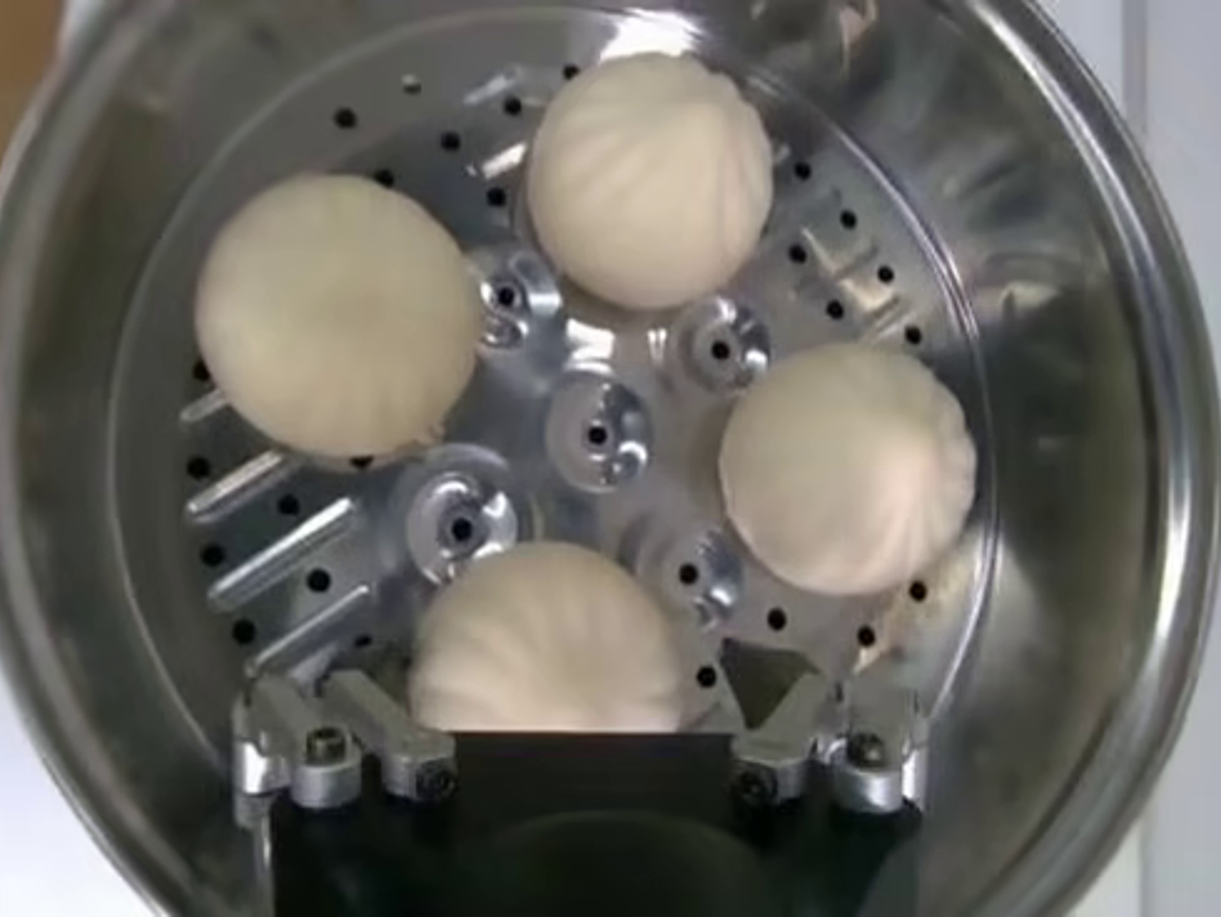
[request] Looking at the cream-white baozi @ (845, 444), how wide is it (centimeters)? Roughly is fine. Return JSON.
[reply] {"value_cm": 7}
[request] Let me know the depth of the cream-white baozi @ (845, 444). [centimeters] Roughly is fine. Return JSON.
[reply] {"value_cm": 22}
